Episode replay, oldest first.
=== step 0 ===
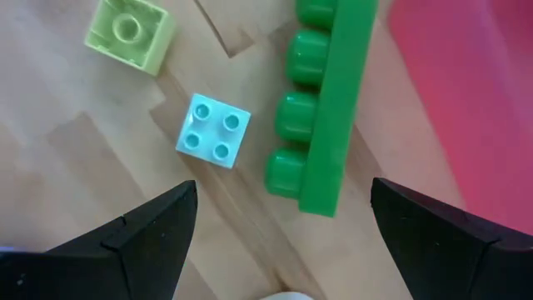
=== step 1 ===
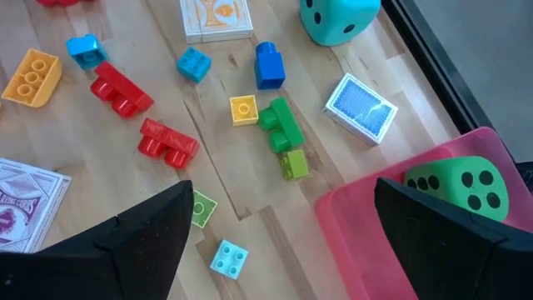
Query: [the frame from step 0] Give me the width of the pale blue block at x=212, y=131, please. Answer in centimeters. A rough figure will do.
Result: 3 cm
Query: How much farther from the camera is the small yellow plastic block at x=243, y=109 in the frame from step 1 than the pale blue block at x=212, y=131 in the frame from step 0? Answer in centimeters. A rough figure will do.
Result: 20 cm
